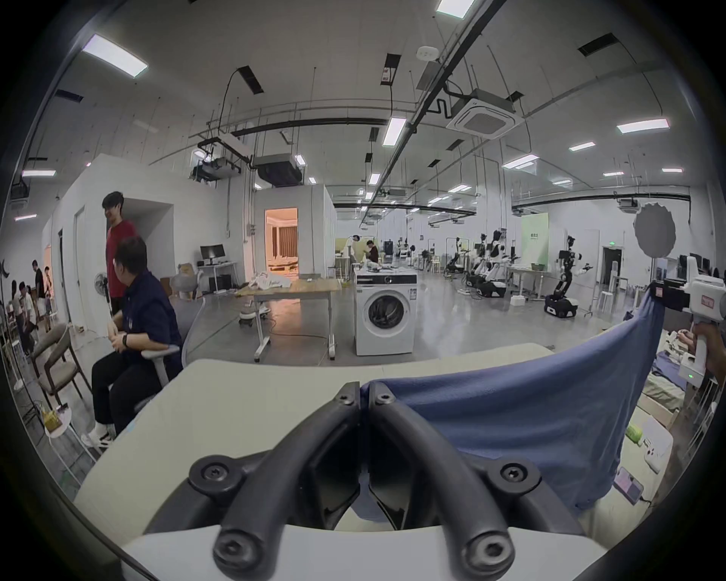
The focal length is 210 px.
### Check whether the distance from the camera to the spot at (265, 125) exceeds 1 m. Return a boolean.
true

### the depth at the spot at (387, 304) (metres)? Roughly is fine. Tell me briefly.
That's 2.2 m.

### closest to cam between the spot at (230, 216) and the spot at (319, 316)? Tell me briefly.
The spot at (319, 316), it seems.

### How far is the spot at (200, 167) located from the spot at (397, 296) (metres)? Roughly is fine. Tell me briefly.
About 6.1 m, straight-line.

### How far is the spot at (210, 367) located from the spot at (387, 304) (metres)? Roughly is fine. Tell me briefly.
About 1.7 m apart.

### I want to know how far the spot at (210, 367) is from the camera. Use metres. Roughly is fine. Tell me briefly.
Close to 0.8 m.

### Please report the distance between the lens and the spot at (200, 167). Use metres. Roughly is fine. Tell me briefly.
Estimated at 4.0 m.

